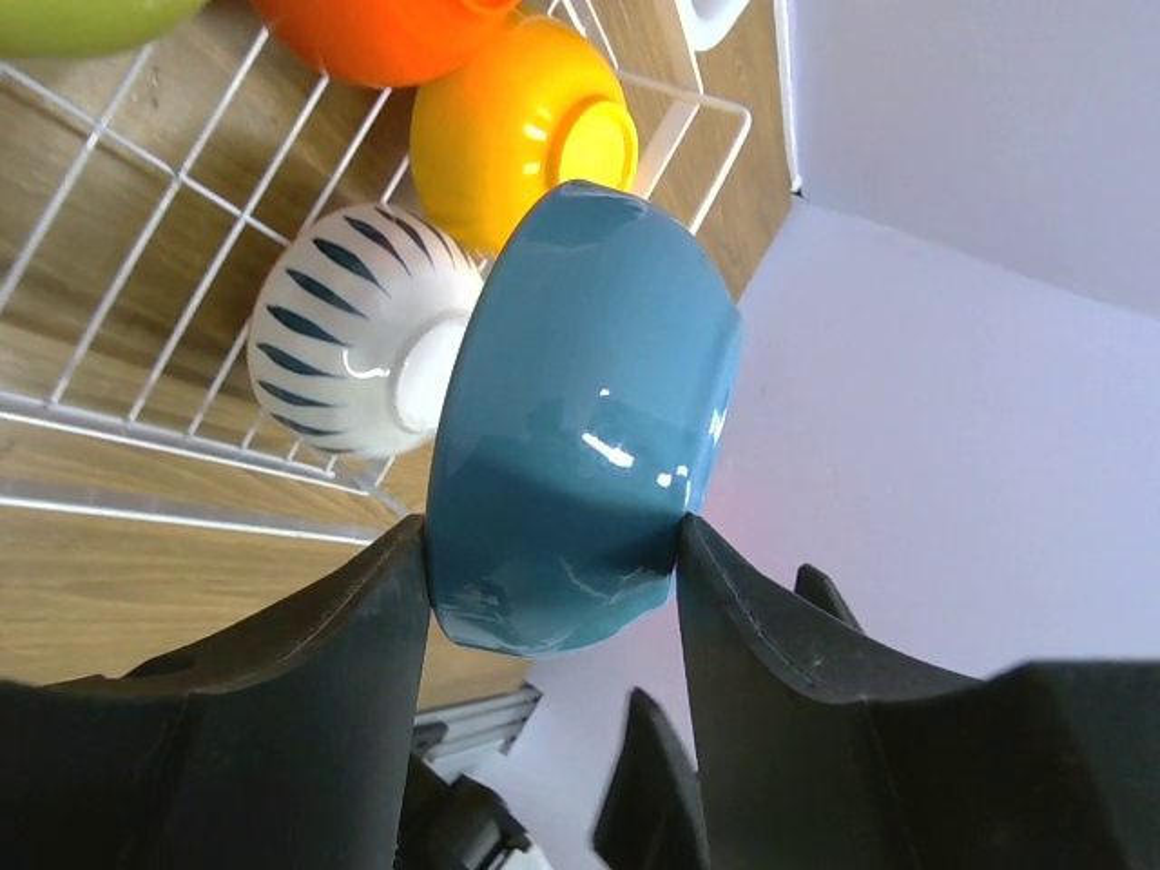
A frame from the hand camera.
the blue bowl depth value:
0.128 m
the blue bowl width (real):
0.053 m
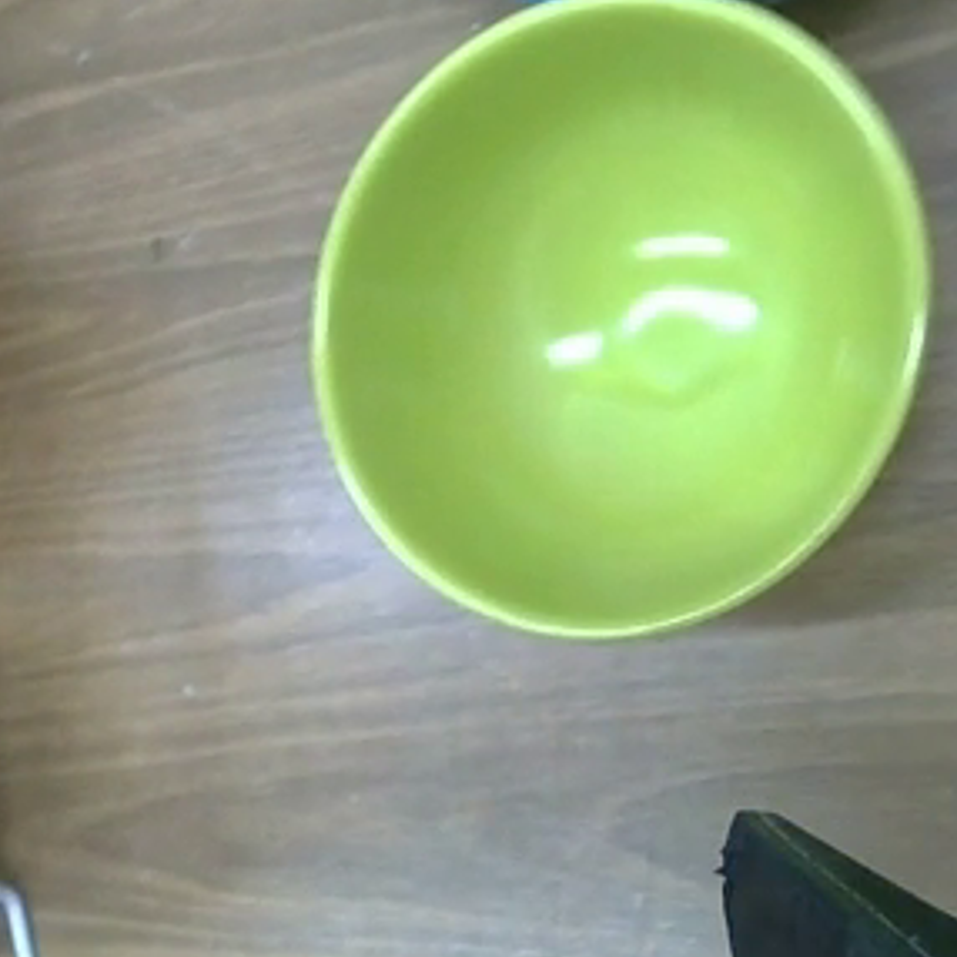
the lime-green bowl depth value:
0.264 m
the lime-green bowl width (real):
0.109 m
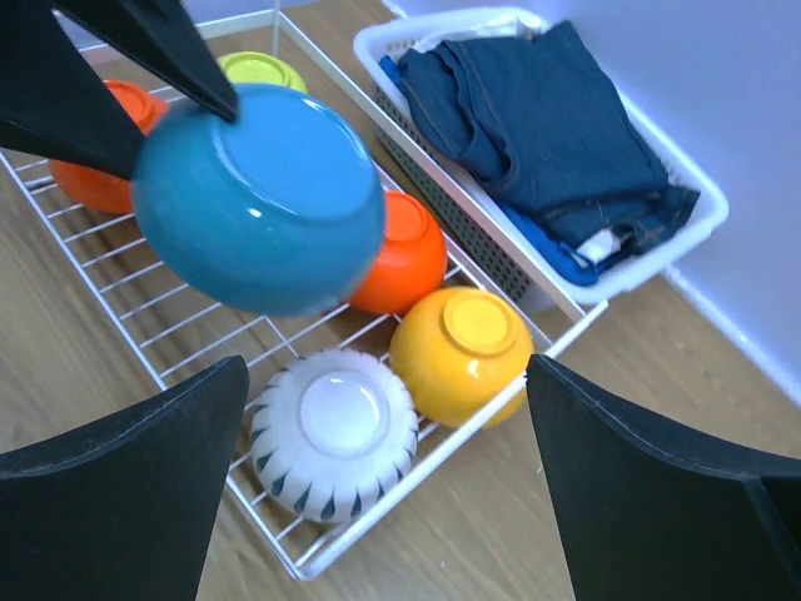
the blue bowl at 259,207 depth value:
0.182 m
